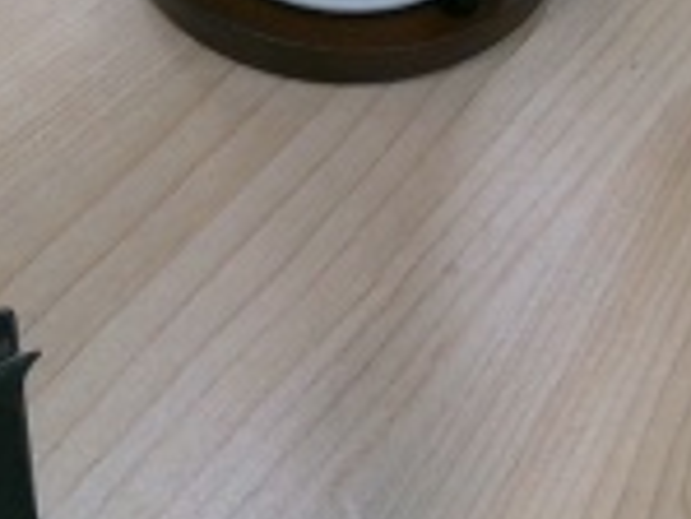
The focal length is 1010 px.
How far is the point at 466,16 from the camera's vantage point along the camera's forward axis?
222 mm

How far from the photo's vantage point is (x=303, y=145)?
0.215 meters

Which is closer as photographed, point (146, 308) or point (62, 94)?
point (146, 308)

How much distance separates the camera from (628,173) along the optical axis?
0.215 m

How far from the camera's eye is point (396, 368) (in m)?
0.189

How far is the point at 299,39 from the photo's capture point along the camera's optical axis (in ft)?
0.712

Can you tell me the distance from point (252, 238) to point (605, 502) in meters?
0.084

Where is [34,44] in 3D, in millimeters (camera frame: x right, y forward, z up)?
(-69, 226, 48)

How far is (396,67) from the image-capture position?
8.72 inches

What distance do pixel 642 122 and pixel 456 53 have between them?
0.142 ft

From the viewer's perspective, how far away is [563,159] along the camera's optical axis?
0.709ft

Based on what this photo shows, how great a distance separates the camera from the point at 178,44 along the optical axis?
0.747 feet

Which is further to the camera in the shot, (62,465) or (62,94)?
(62,94)

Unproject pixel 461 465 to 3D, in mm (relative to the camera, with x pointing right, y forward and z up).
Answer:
(21, 179, -37)

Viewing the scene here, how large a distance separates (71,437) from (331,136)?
0.083m

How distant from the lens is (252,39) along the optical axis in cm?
21.9

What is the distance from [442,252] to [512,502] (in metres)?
0.052

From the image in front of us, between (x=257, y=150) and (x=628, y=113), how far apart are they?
0.082 m

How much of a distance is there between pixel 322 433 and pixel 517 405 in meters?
0.036

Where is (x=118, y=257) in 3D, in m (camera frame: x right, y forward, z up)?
(-0.045, 0.199, 0.000)
